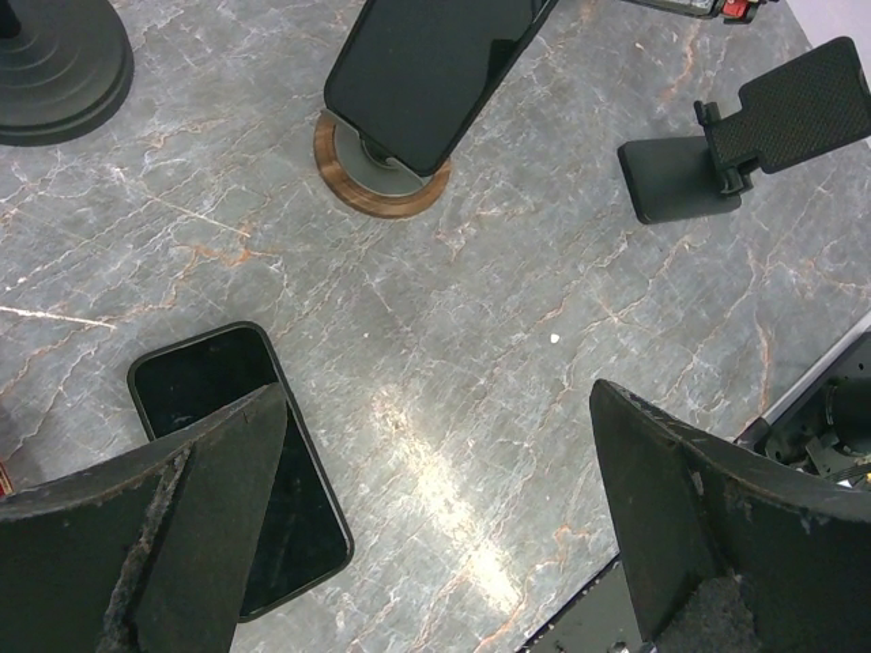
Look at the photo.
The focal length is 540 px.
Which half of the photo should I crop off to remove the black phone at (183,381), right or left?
Left.
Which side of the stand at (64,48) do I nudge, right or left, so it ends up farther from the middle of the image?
Right.
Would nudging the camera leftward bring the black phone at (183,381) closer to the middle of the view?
Yes.
